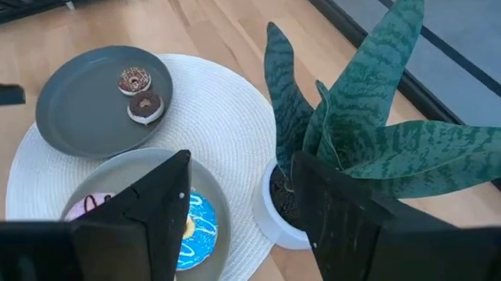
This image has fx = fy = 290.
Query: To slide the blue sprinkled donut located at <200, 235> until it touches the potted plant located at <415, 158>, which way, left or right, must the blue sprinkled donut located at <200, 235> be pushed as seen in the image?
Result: Right
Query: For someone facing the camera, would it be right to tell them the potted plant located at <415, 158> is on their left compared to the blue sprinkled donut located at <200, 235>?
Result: Yes
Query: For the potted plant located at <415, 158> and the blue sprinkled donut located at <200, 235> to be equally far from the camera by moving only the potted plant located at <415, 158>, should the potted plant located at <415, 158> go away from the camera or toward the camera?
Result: Away from the camera
